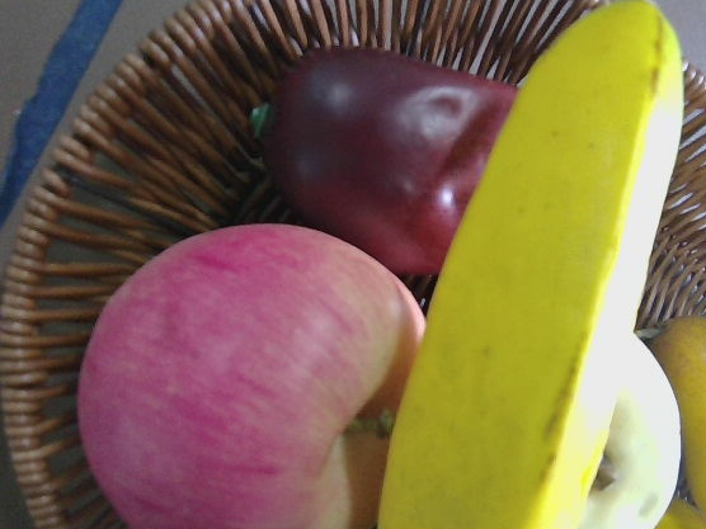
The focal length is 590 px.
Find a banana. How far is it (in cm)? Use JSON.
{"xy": [509, 404], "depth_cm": 8.6}
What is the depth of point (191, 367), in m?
0.107
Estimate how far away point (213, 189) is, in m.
0.168
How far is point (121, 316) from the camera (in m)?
0.116
